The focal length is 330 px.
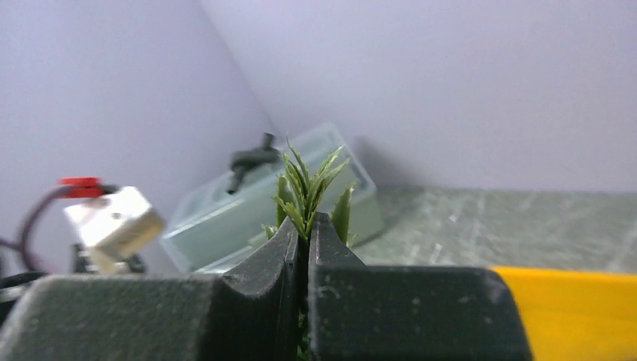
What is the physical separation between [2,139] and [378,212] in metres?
0.691

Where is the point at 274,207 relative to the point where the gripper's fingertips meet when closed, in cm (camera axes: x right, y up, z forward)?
(-8.8, -3.4, 46.6)

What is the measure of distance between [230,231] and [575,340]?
0.539 meters

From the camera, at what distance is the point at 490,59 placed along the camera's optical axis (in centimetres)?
50.2

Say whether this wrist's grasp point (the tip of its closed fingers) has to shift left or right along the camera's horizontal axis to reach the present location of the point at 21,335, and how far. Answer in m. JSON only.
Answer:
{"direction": "left", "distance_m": 0.022}

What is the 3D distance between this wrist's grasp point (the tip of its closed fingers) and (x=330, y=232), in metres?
0.036

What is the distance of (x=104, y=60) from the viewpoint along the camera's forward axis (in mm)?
669

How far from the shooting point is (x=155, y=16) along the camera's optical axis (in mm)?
739

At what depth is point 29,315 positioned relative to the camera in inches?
1.22

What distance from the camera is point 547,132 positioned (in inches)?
20.34

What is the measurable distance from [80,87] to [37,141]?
5.04 inches

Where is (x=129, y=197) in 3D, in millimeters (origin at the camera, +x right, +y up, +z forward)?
(-145, -14, 241)

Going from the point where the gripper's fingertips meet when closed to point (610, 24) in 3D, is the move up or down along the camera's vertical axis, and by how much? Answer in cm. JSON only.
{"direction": "up", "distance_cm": 20.8}

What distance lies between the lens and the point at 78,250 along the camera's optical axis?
0.870 ft

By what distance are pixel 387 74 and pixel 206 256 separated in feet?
1.646

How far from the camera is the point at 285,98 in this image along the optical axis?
2.791 feet

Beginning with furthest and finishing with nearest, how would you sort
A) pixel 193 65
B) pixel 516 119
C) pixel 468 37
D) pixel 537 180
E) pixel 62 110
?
pixel 193 65, pixel 62 110, pixel 537 180, pixel 516 119, pixel 468 37

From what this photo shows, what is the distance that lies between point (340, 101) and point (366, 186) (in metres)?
0.231

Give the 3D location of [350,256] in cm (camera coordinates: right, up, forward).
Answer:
(0.7, -2.2, 9.3)

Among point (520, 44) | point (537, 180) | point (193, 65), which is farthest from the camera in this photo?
point (193, 65)

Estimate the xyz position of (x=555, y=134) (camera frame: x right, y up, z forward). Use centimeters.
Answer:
(36.6, 7.1, 51.2)

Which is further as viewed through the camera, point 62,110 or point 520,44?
point 62,110

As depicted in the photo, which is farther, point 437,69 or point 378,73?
point 378,73

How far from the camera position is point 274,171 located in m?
0.643

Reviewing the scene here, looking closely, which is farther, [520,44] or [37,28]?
[37,28]

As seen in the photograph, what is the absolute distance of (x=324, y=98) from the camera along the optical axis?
0.768 m

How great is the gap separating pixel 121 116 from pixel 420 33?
2.034 ft
